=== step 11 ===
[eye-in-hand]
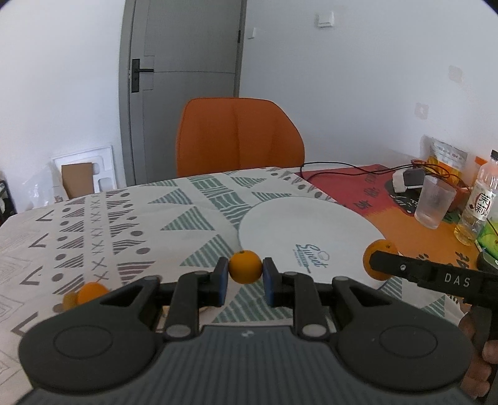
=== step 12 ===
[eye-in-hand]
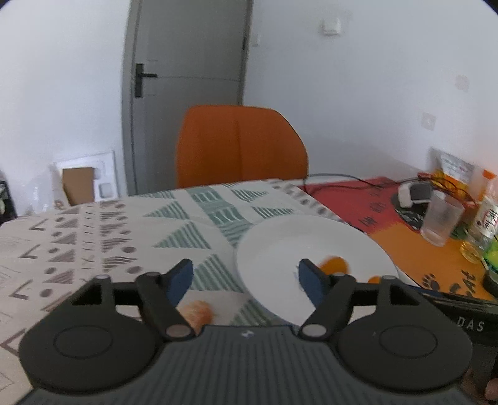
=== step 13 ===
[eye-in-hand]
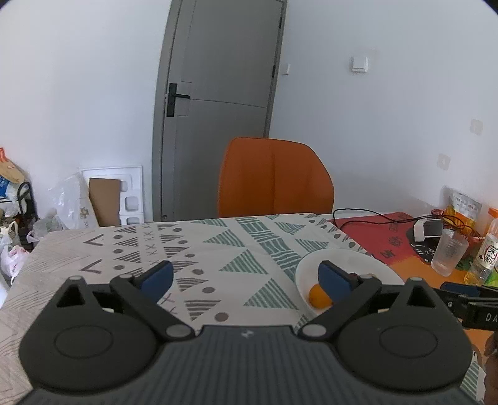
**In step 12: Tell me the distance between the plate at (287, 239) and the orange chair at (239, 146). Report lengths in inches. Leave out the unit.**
20.8

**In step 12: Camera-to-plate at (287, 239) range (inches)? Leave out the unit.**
12.6

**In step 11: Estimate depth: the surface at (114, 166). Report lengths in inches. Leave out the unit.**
55.7

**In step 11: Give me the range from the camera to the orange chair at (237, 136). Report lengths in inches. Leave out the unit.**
31.2

